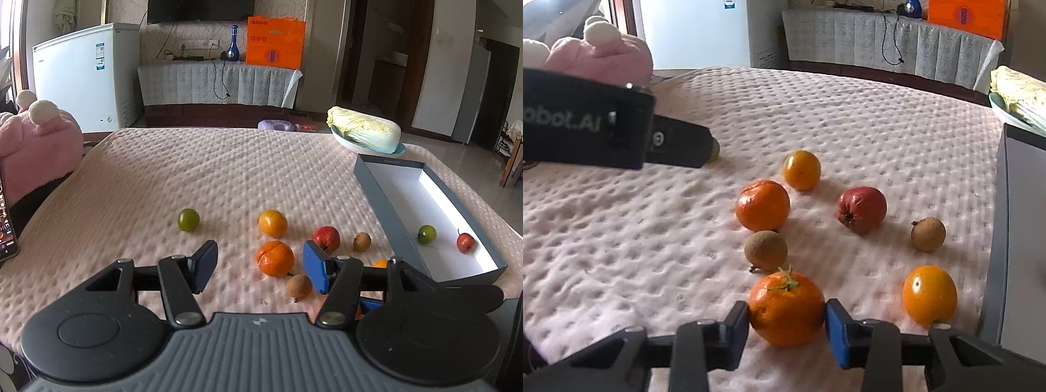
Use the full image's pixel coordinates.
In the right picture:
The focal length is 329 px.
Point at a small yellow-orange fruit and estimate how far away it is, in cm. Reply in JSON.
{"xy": [801, 170], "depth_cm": 26.3}
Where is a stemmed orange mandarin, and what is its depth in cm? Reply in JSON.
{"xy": [786, 307], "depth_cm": 13.5}
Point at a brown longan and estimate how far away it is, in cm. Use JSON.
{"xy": [765, 250], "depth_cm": 20.1}
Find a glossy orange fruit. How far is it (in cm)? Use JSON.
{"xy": [929, 294], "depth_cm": 16.1}
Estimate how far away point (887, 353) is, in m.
0.076
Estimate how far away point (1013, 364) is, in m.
0.059
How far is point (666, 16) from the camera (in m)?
1.663
